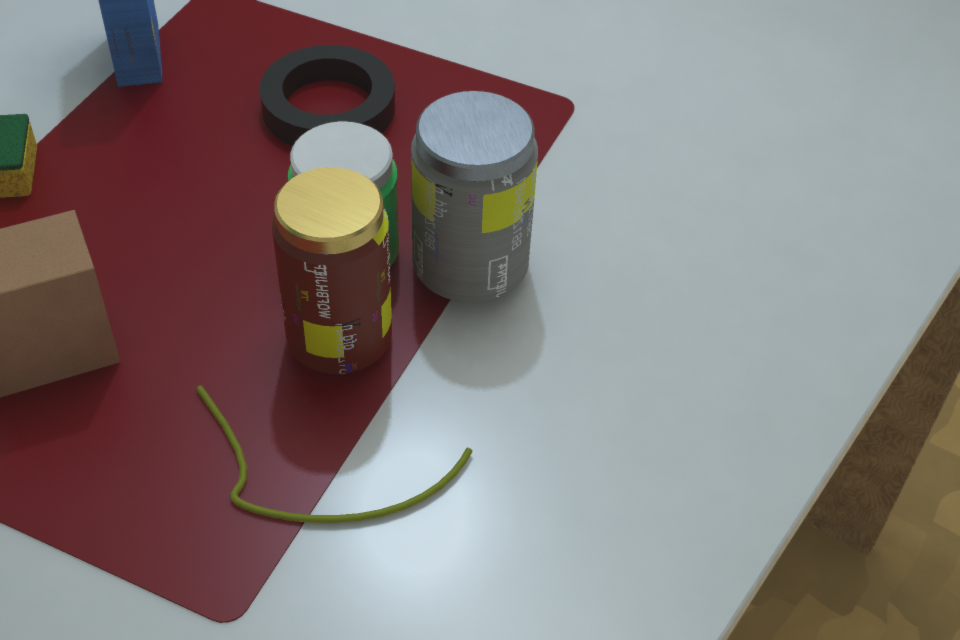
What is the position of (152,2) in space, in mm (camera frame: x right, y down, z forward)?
(-289, -280, 1137)

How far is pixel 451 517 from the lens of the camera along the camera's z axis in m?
0.843

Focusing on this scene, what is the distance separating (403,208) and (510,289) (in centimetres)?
12.6

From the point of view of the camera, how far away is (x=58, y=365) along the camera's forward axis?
89.5cm

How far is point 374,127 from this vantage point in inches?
42.39

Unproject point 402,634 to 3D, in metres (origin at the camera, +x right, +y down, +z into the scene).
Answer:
(-0.047, 0.192, 0.787)

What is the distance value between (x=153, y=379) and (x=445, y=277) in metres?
0.221

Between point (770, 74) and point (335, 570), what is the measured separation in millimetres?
626

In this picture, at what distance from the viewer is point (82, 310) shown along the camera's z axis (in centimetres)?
86.7

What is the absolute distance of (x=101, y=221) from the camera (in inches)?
39.82

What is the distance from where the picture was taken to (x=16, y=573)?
806 millimetres

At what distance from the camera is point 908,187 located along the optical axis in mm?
1069

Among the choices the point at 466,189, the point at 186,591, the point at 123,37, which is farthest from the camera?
the point at 123,37

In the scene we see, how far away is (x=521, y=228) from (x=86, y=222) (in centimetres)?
34.9

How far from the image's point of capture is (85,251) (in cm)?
85.4

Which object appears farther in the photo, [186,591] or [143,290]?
[143,290]

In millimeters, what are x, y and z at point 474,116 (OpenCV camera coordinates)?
(-4, -142, 897)

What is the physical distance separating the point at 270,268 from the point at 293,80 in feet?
0.700

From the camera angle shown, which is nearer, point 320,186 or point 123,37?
point 320,186

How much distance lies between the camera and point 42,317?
2.812ft

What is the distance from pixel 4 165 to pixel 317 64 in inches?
10.92

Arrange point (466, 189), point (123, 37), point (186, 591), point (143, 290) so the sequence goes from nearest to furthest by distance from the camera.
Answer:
point (186, 591) → point (466, 189) → point (143, 290) → point (123, 37)
